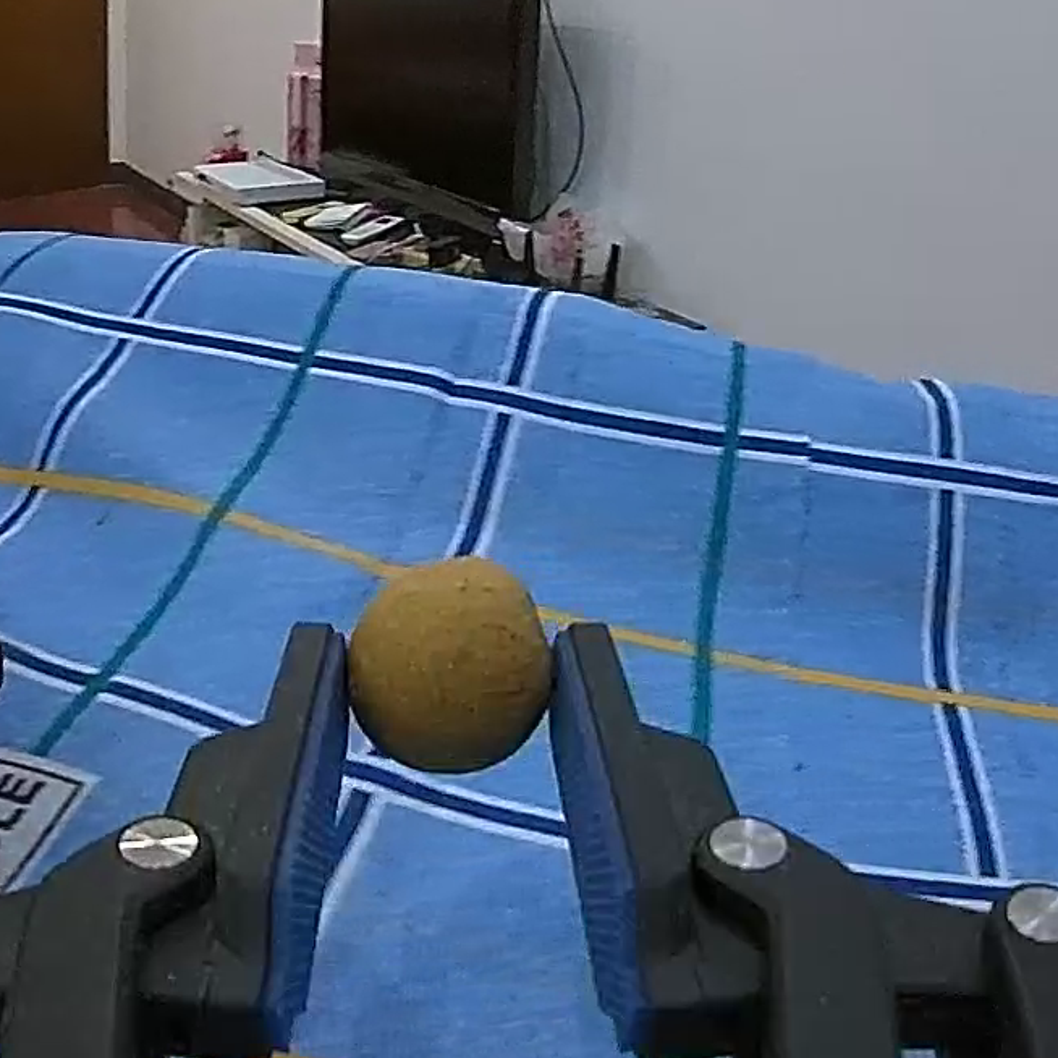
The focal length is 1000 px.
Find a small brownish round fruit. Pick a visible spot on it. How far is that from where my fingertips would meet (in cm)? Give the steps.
Where the fingertips would meet: pixel (448, 672), depth ≈ 12.9 cm
Small brownish round fruit: pixel (450, 673), depth ≈ 11.1 cm
Ahead = object depth - fingertip depth = 11.1 - 12.9 = -1.8 cm
Right of the fingertips ≈ 0.0 cm
Down from the fingertips ≈ -0.5 cm
Straight-line distance = √(ahead² + right² + down²) = √((-1.8)² + 0.0² + (-0.5)²) = 1.9 cm
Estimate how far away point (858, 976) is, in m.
0.059
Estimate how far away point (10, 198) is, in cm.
413.7
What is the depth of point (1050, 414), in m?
0.308
